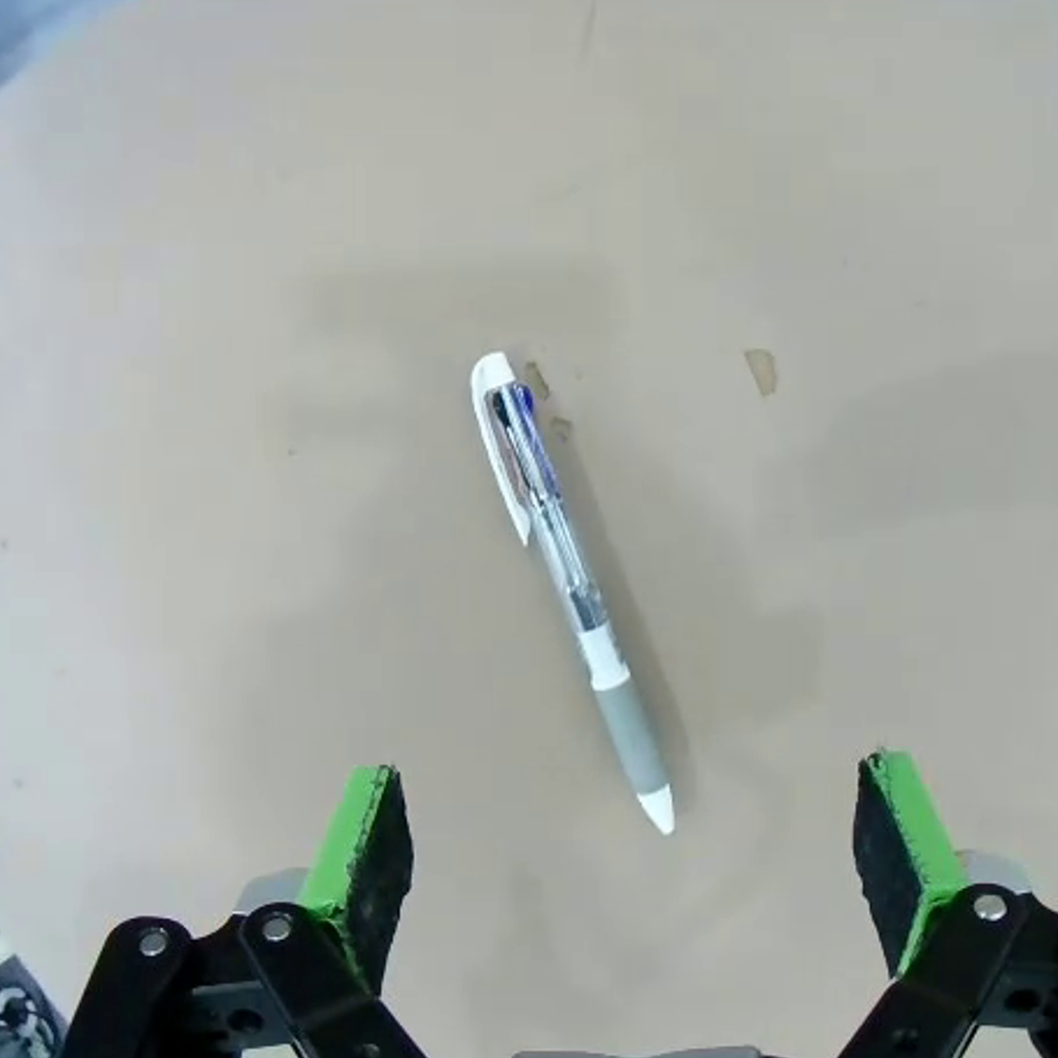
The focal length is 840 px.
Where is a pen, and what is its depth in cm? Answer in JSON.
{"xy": [503, 403], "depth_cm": 21.1}
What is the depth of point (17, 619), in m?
0.240
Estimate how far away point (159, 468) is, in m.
0.226
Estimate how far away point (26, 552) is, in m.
0.234
